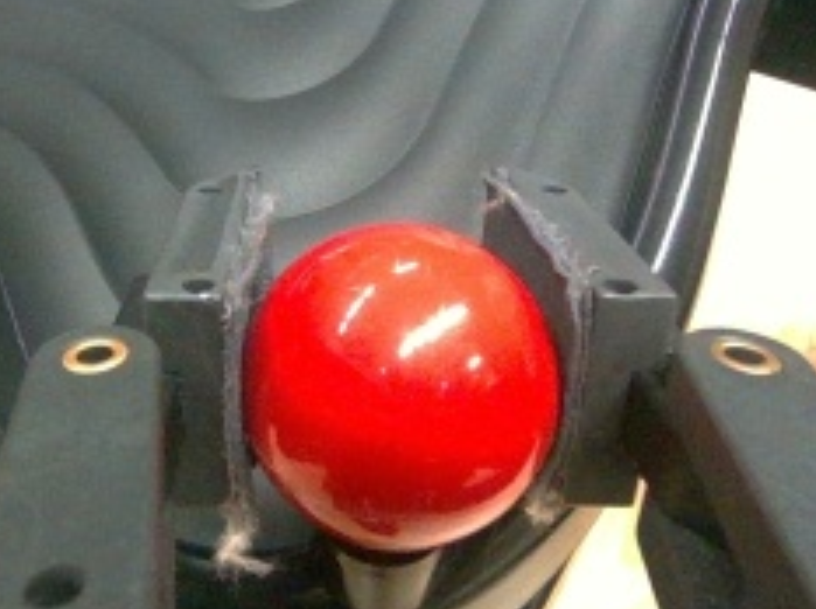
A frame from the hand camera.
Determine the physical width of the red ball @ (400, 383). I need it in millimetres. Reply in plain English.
The red ball @ (400, 383) measures 33 mm across.

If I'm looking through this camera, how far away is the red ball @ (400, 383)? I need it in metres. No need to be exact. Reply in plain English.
From the viewpoint of this photo, the red ball @ (400, 383) is 0.08 m away.

